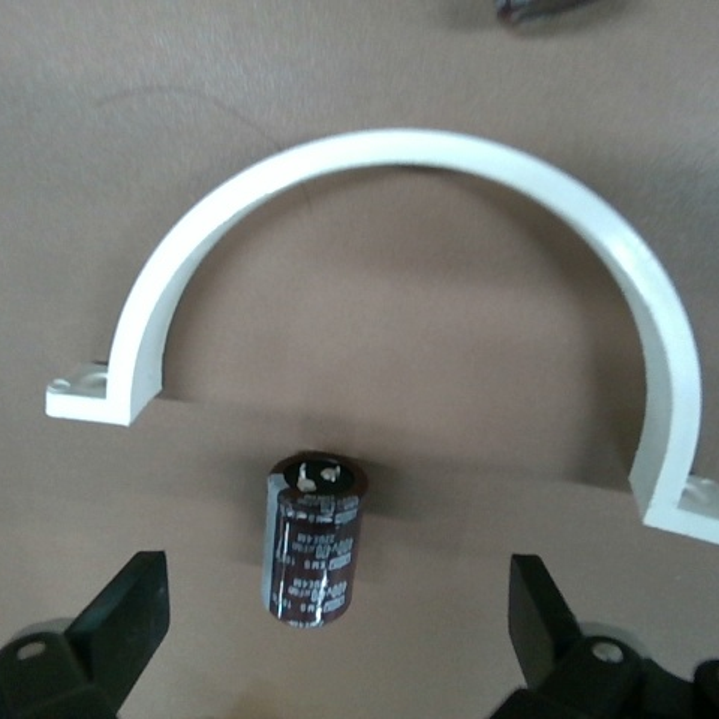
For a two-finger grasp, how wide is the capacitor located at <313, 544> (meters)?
Roughly 0.027 m
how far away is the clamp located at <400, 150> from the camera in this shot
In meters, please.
Roughly 0.134 m
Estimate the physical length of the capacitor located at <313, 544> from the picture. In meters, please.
Roughly 0.054 m
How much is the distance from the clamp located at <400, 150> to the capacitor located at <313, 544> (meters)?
Roughly 0.110 m
